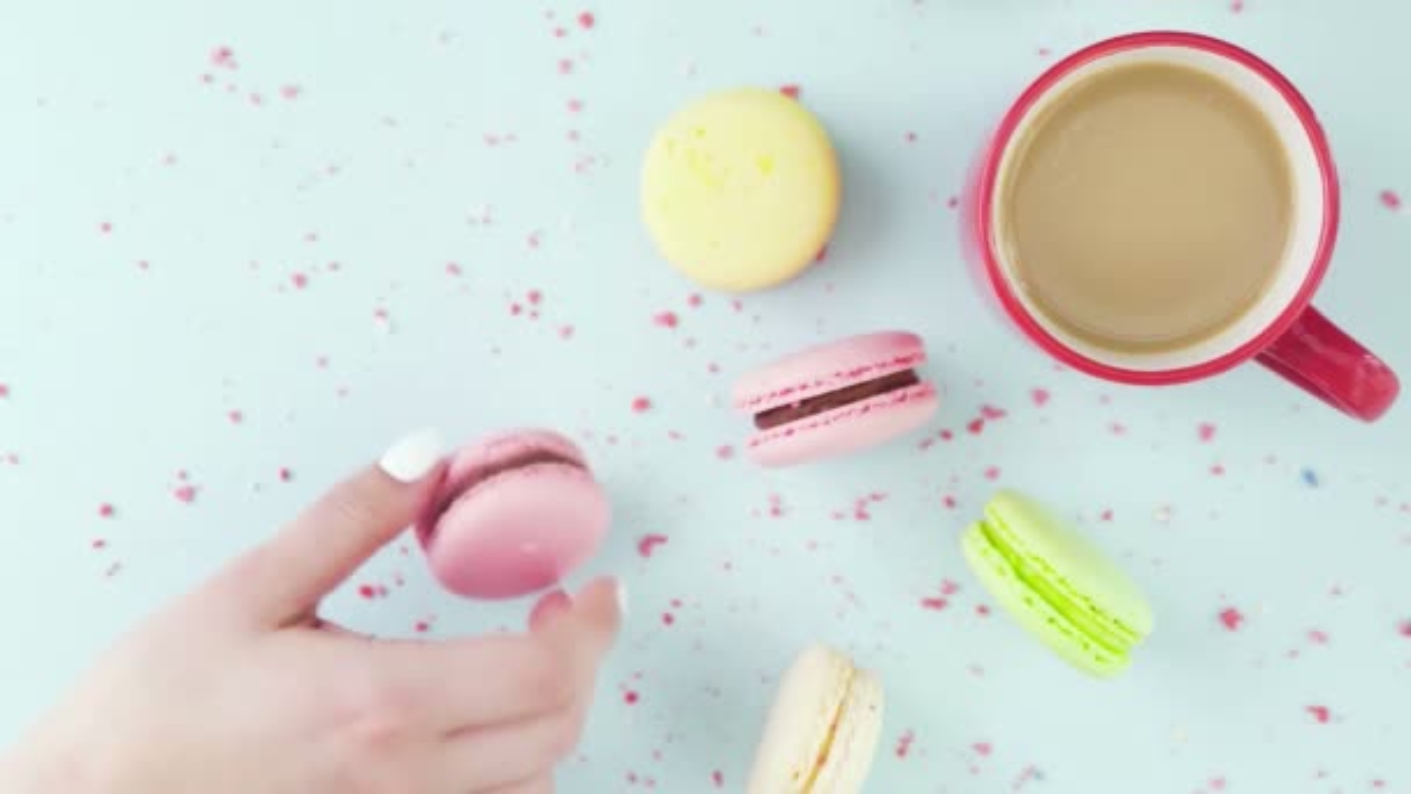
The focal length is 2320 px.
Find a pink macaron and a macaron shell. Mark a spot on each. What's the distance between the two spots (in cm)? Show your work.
Pink macaron: at (836, 398), depth ≈ 54.7 cm
Macaron shell: at (741, 189), depth ≈ 55.8 cm
Gap in the image plane ≈ 5.5 cm
Depth gap = 55.8 − 54.7 = 1.1 cm
Total distance = √(gap in the image plane² + depth gap²) = √(5.5² + 1.1²) = 5.6 cm
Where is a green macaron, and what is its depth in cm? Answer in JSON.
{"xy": [1057, 583], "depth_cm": 54.9}
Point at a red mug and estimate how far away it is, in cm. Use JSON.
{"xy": [1291, 284], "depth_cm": 52.8}
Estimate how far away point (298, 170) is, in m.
0.582
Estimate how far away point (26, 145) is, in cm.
58.7
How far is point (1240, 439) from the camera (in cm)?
57.7
